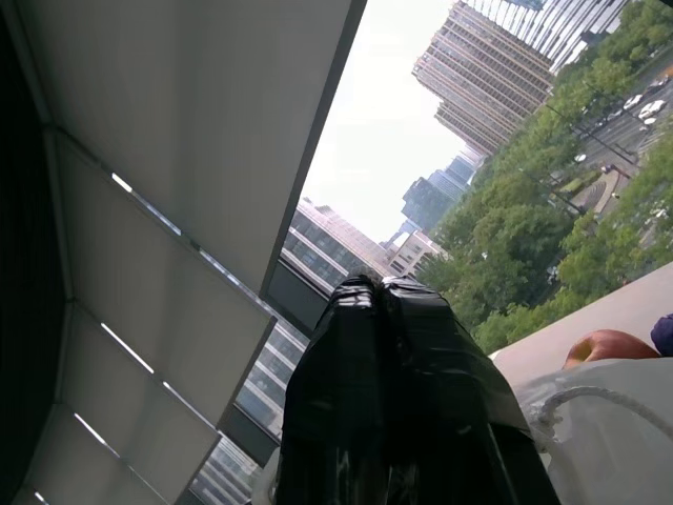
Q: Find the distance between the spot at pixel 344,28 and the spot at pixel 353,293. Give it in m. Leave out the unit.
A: 0.730
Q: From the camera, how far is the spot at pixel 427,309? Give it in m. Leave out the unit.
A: 0.072
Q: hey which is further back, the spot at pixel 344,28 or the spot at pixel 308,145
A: spot at pixel 308,145
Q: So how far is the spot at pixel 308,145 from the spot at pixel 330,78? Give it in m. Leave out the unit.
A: 0.149
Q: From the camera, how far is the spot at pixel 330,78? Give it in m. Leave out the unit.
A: 0.764
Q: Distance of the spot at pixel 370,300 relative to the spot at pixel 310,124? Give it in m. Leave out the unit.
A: 0.806
